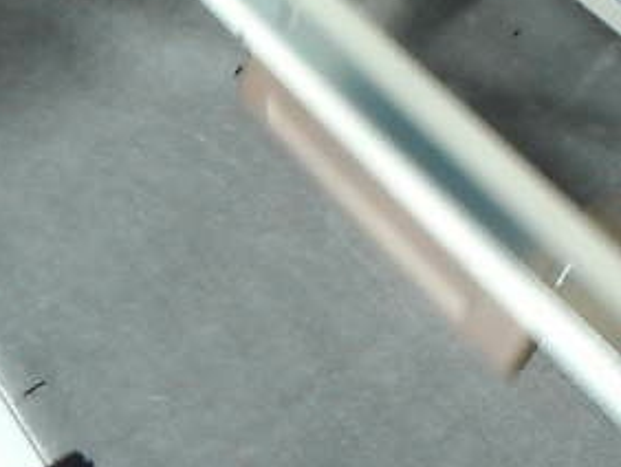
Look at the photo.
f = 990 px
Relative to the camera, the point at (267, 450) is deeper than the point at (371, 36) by 2.1 inches.
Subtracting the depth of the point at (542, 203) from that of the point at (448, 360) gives 3.7 inches.
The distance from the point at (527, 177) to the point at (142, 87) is 9.1 inches.
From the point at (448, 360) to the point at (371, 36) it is 5.0 inches.
